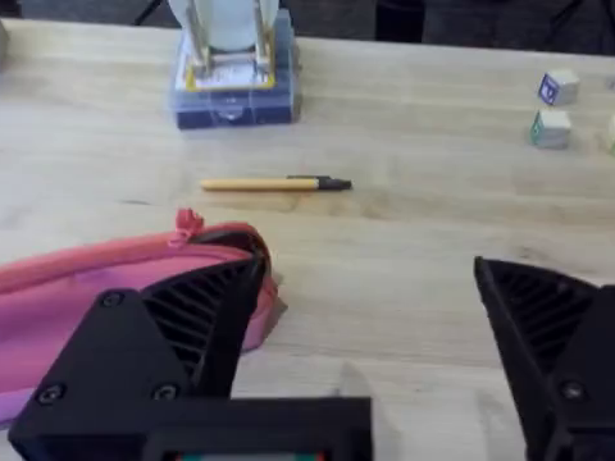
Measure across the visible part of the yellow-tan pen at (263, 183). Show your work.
Real size ≈ 14.5 cm
Edges: (201, 183), (351, 183)
Apparent size = 351 − 201 = 150 px
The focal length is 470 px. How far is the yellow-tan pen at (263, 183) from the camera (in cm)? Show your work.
Depth = focal length × real size / apparent size = 470 × 14.5 / 150 = 45.4 cm
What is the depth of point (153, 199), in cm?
44.7
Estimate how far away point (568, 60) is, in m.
0.623
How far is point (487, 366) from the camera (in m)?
0.354
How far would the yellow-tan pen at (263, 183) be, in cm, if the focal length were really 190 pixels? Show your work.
Depth = focal length × real size / apparent size = 190 × 14.5 / 150 = 18.4 cm
